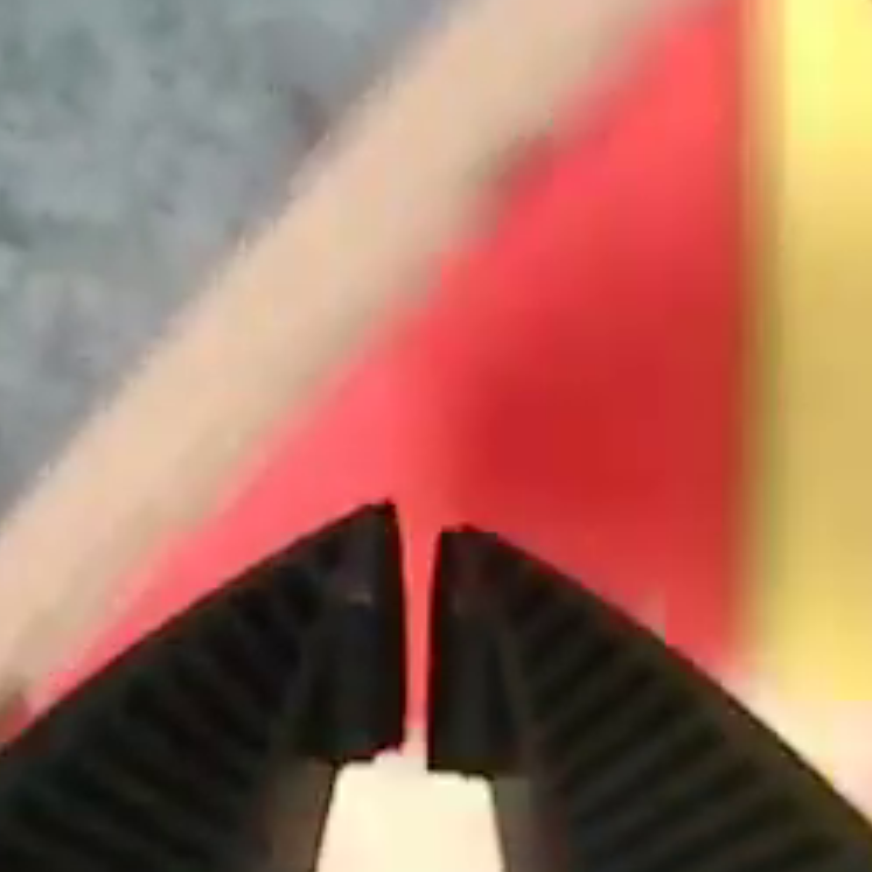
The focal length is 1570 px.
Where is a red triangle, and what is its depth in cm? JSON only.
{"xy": [555, 397], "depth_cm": 13.6}
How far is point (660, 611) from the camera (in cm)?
14.4
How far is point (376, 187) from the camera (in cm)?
12.8
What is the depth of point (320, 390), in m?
0.136
